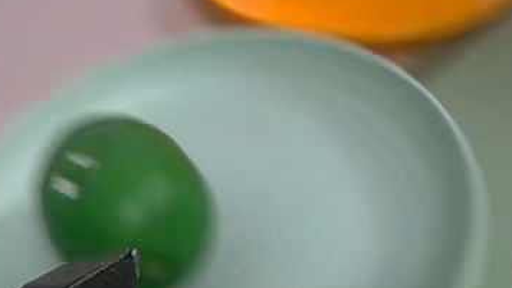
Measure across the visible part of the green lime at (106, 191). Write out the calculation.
Actual span: about 5.6 cm
Edge pixels: (49, 160), (204, 244)
Apparent span = sqrt((204 - 49)^2 + (244 - 160)^2) = 176 px
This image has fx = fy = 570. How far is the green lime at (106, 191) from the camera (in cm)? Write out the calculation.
Distance = focal length * actual span / apparent span = 570 * 5.6 / 176 = 18.1 cm
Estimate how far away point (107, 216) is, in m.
0.17
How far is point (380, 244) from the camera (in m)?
0.20
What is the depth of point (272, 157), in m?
0.24
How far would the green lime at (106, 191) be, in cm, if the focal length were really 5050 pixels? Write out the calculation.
Distance = focal length * actual span / apparent span = 5050 * 5.6 / 176 = 160.7 cm
